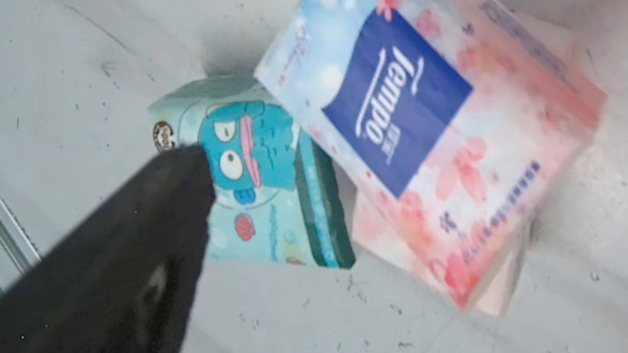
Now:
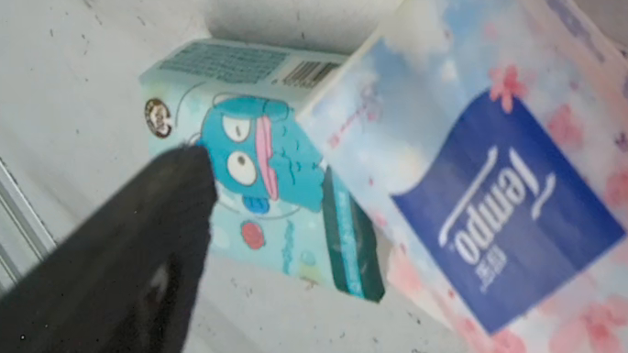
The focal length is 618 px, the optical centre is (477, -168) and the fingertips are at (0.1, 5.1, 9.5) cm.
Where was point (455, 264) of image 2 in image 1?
[368, 148]
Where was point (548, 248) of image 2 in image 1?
[425, 115]
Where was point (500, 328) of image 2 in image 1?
[403, 190]
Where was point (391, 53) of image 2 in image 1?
[312, 0]
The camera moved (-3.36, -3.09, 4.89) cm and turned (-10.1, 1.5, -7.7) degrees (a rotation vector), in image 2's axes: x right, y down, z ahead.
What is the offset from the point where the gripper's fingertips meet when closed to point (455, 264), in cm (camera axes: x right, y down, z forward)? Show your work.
In image 1: (368, 148)
Lens distortion: small
Without the rotation = (368, 148) rotated by (10.1, -1.5, 7.7) degrees = (327, 5)
Parallax in y = 5 − 264 = -259 px
Pixels from centre = 5 − (-168) = 173 px
Depth = (focal length × move down − pixels from centre × move ahead) ÷ parallax = (618 × (-3.09) − 173 × 4.89) ÷ (-259) = (-1909.62 − 845.97) ÷ (-259) = -2755.59 ÷ (-259) = 10.6 cm
Right of the camera ≈ -0.4 cm
Down from the camera ≈ 6.9 cm
From the fingertips = (right, down, depth) − fingertips = (-0.4, 6.9, 10.6) − (0.1, 5.1, 9.5) = (-0.5, 1.8, 1.1) cm
Between the fingers? no
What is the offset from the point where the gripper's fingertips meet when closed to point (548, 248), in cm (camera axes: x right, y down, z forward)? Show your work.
In image 1: (425, 115)
Lens distortion: small
Without the rotation = (425, 115) rotated by (10.1, -1.5, 7.7) degrees = (384, -17)
Parallax in y = -17 − 248 = -265 px
Pixels from centre = -17 − (-168) = 151 px
Depth = (focal length × move down − pixels from centre × move ahead) ÷ parallax = (618 × (-3.09) − 151 × 4.89) ÷ (-265) = (-1909.62 − 738.39) ÷ (-265) = -2648.01 ÷ (-265) = 10.0 cm
Right of the camera ≈ 1.2 cm
Down from the camera ≈ 6.3 cm
From the fingertips = (right, down, depth) − fingertips = (1.2, 6.3, 10.0) − (0.1, 5.1, 9.5) = (1.1, 1.2, 0.5) cm
Between the fingers? maybe
